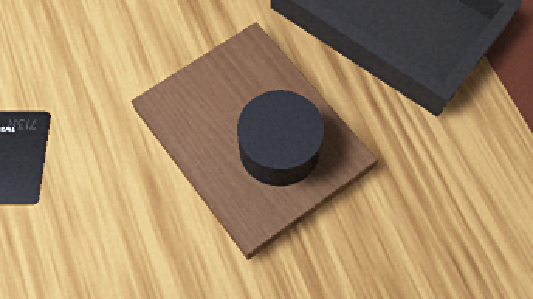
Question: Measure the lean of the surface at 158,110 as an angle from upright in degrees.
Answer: Approximately 90°.

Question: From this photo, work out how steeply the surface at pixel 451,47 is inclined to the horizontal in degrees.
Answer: Approximately 0°.

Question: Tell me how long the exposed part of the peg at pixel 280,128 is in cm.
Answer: Approximately 2.4 cm.

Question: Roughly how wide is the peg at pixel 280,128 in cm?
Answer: Approximately 4.2 cm.

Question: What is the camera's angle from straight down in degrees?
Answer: Approximately 24°.

